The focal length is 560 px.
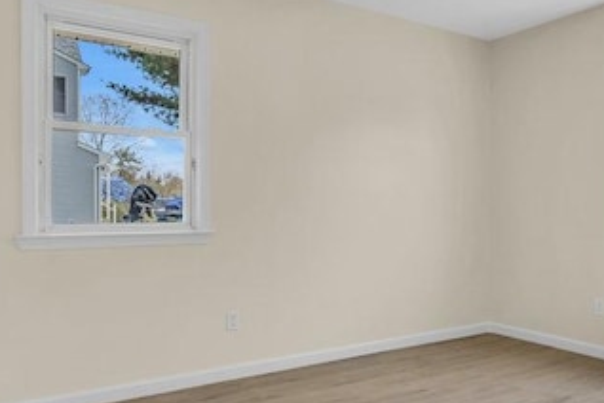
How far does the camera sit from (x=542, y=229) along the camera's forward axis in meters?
4.64

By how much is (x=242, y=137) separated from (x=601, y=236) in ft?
9.29

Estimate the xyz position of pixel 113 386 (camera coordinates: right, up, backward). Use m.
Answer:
(-1.10, -1.11, -3.52)

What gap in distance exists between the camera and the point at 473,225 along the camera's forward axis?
5.07 meters

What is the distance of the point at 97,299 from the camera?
3.49 metres

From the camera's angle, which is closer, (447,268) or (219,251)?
(219,251)

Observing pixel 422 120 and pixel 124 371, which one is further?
pixel 422 120

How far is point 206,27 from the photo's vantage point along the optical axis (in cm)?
383

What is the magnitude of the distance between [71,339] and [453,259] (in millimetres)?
3081

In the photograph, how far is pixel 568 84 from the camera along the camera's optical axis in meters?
4.40

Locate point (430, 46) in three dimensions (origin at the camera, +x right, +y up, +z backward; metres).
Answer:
(1.14, 1.35, -4.84)

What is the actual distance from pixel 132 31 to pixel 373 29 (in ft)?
6.12

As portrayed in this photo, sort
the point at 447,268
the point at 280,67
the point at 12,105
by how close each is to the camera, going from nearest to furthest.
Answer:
1. the point at 12,105
2. the point at 280,67
3. the point at 447,268

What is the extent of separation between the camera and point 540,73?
4.66 metres

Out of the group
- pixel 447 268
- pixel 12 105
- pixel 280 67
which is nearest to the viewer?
pixel 12 105

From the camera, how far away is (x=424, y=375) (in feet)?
12.6

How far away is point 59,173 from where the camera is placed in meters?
3.48

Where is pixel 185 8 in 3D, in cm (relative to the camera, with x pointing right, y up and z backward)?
(-72, 124, -378)

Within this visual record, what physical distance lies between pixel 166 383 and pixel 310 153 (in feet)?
6.05

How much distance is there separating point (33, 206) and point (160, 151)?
2.66ft

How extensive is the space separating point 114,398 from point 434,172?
299 centimetres

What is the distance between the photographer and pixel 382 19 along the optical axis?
4577 millimetres

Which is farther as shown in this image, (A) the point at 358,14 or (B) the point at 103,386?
(A) the point at 358,14
